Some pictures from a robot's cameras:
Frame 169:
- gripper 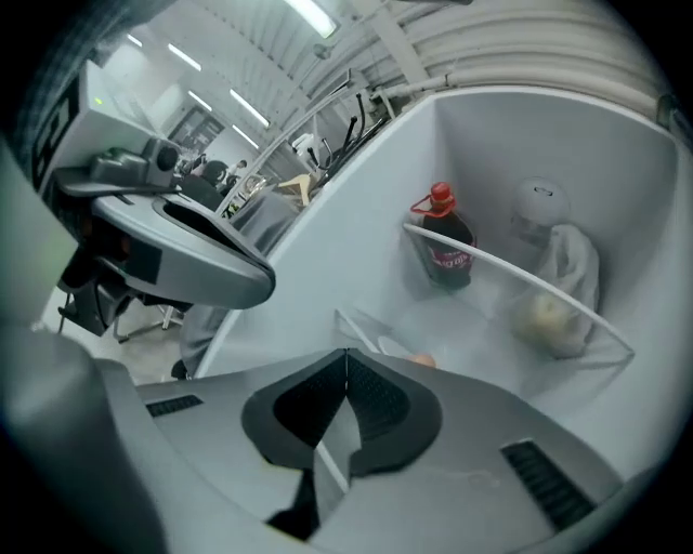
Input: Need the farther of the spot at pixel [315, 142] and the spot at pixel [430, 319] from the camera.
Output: spot at pixel [315, 142]
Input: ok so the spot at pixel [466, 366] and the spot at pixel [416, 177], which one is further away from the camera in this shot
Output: spot at pixel [466, 366]
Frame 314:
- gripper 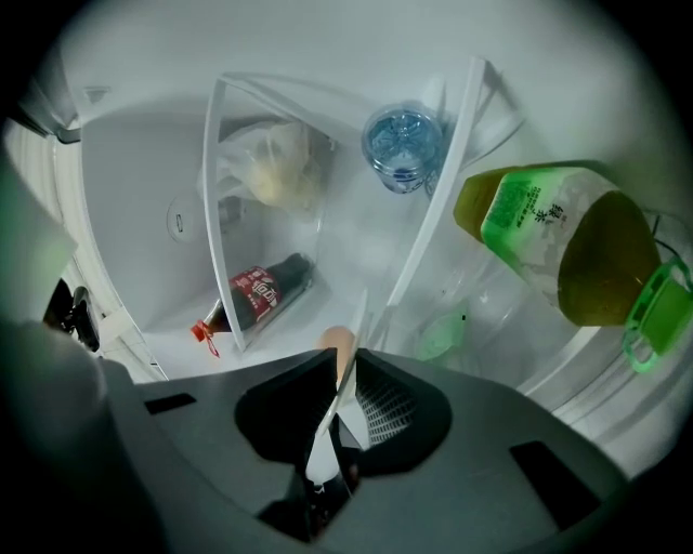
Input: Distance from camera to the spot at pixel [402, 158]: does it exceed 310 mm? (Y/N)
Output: N.
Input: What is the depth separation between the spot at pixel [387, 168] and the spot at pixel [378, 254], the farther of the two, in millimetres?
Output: 255
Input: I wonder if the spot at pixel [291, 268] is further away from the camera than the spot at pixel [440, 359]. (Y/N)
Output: Y.
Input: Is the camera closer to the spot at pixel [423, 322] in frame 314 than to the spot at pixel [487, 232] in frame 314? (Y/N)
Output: N.
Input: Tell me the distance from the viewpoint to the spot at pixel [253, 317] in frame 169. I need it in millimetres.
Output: 214
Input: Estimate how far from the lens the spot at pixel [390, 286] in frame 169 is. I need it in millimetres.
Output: 363
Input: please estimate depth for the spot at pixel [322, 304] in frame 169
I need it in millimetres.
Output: 275
